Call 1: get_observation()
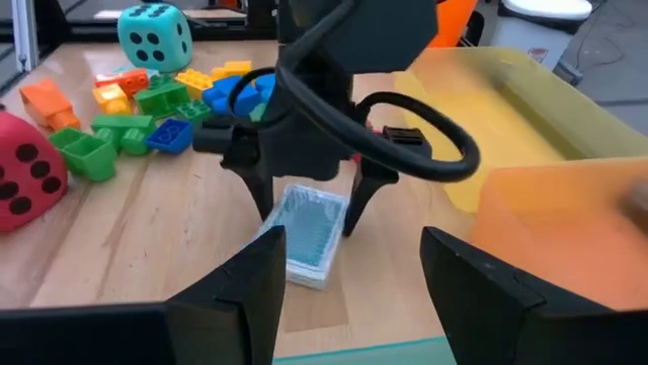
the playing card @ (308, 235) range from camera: 29.3 cm.
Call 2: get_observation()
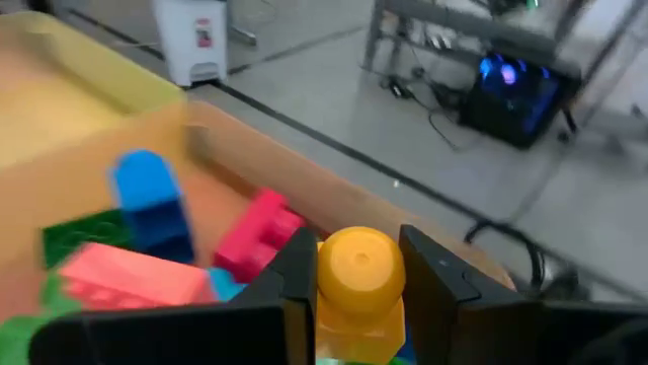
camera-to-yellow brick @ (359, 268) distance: 9.5 cm.
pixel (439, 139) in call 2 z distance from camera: 194.8 cm.
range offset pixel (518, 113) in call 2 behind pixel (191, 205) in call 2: 164.5 cm.
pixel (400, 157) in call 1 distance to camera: 12.3 cm.
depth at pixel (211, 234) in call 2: 24.3 cm.
